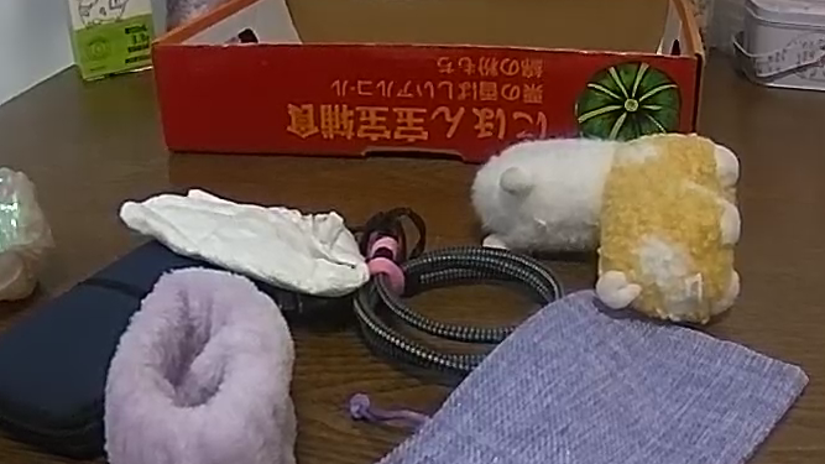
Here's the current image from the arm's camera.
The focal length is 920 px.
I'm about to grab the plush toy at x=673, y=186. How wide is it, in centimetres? About 5.4 centimetres.
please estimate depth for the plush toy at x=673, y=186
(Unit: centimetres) About 34.8 centimetres.
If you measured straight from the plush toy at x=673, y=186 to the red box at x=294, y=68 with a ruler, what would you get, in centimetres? About 25.0 centimetres.
